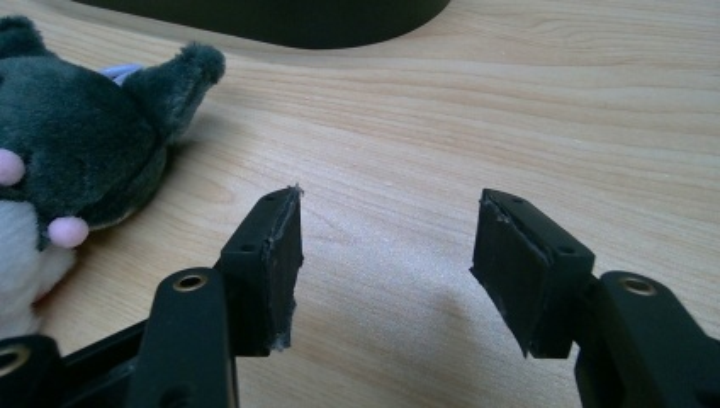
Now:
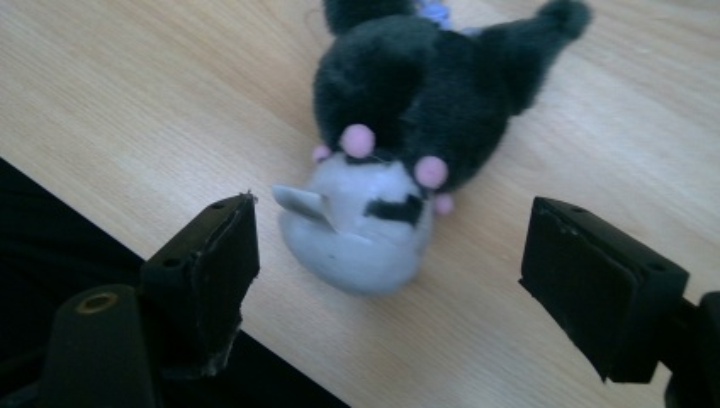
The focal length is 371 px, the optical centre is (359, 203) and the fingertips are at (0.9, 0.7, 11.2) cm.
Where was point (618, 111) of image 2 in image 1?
[305, 141]
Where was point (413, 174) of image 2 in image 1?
out of view
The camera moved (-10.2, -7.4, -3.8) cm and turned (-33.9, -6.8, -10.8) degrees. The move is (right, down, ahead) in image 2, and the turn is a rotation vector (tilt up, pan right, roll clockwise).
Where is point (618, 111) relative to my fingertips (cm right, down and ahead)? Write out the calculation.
Same point in image 1: (305, 141)
Lens distortion: small
Without the rotation = (305, 141) rotated by (33.9, 6.8, 10.8) degrees = (382, -153)
Parallax in y = -153 - 111 = -264 px
Pixels from centre = -153 - 203 = -356 px
Depth = (focal length * move down - pixels from centre * move ahead) / parallax = (371 * (-7.4) - (-356) * (-3.8)) / (-264) = (-2745.4 - 1352.8) / (-264) = -4098.2 / (-264) = 15.5 cm
Right of the camera: about 11.0 cm
Down from the camera: about -3.9 cm
Offset = (right, down, depth) - fingertips = (11.0, -3.9, 15.5) - (0.9, 0.7, 11.2) = (10.1, -4.6, 4.3) cm
Between the fingers? no
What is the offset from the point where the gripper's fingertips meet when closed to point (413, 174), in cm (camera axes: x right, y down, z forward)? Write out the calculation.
Same point in image 1: out of view, so can't triangulate
Estimated depth: about 12.0 cm
Right of the camera = (x - centre x) * depth / focal length = (413 - 359) * 12.0 / 371 = 1.7 cm
Down from the camera = (y - centre y) * depth / focal length = (174 - 203) * 12.0 / 371 = -0.9 cm
Offset = (right, down, depth) - fingertips = (1.7, -0.9, 12.0) - (0.9, 0.7, 11.2) = (0.8, -1.6, 0.8) cm
Between the fingers? maybe
